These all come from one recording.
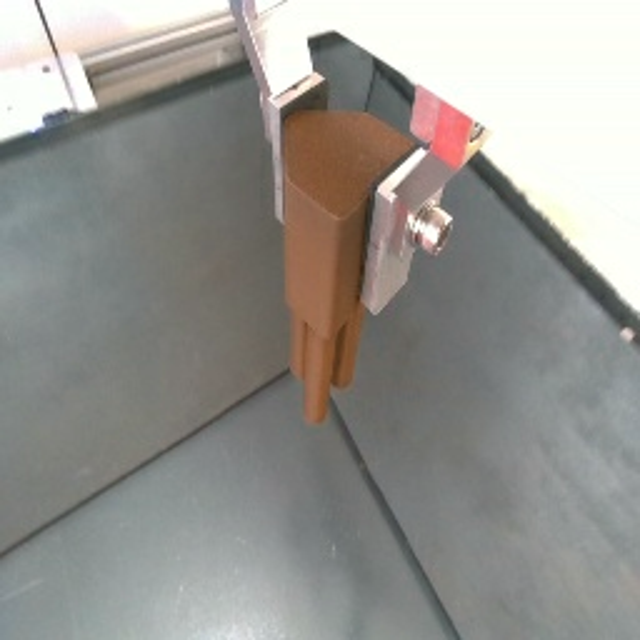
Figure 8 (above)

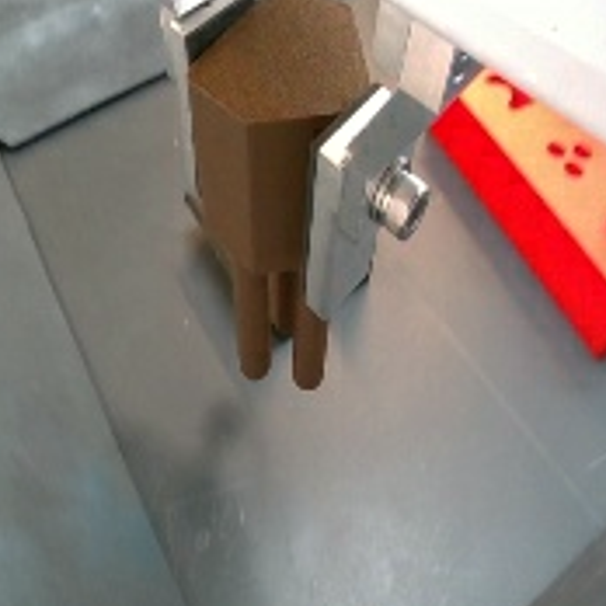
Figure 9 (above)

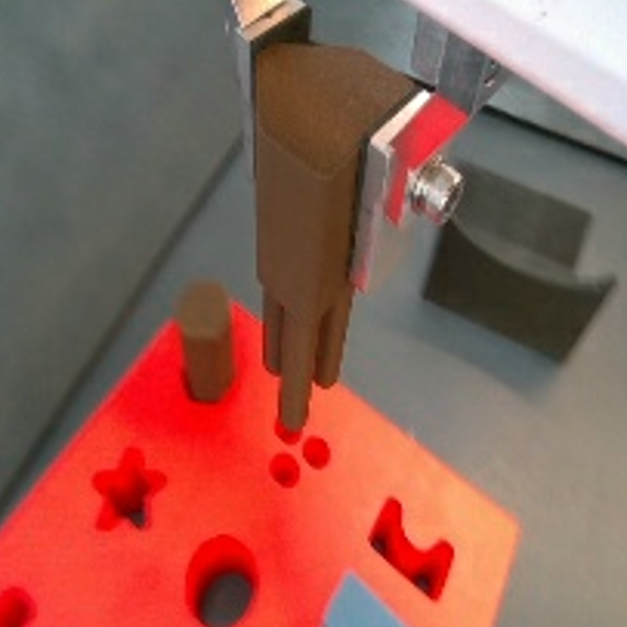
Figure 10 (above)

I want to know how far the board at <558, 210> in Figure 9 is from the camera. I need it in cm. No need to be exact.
44 centimeters.
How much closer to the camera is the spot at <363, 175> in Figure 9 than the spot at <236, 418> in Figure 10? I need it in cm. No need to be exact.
19 centimeters.
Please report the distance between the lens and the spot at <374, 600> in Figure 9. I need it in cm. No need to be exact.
34 centimeters.
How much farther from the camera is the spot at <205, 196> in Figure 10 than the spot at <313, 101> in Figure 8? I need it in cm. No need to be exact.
32 centimeters.
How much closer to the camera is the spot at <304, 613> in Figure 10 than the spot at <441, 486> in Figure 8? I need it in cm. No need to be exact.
7 centimeters.
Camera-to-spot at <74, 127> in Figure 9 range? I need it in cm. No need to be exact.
54 centimeters.
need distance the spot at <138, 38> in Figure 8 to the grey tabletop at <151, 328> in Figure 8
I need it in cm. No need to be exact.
55 centimeters.
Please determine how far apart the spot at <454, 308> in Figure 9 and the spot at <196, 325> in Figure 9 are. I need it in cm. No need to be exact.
21 centimeters.
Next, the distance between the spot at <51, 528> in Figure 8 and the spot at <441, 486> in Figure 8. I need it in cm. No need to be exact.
33 centimeters.
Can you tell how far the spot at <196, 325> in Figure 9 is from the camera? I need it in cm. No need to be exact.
43 centimeters.
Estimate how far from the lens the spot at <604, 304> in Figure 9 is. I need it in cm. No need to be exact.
41 centimeters.
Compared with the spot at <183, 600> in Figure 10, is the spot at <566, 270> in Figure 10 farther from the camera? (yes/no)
Yes.
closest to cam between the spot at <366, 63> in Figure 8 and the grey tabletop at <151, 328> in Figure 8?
The grey tabletop at <151, 328> in Figure 8.
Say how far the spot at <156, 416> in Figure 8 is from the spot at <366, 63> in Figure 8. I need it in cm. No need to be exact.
33 centimeters.
